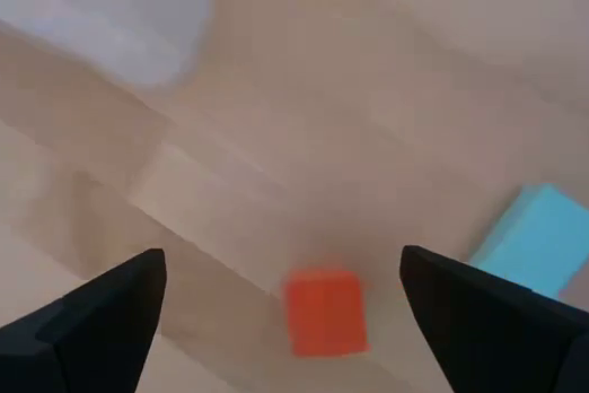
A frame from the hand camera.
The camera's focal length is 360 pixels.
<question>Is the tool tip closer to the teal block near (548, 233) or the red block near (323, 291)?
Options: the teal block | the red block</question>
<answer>the red block</answer>
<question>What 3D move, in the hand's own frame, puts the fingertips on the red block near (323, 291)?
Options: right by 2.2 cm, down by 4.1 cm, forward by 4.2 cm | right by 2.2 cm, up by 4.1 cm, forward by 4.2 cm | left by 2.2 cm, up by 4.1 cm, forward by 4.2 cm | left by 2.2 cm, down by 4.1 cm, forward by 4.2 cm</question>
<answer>right by 2.2 cm, down by 4.1 cm, forward by 4.2 cm</answer>
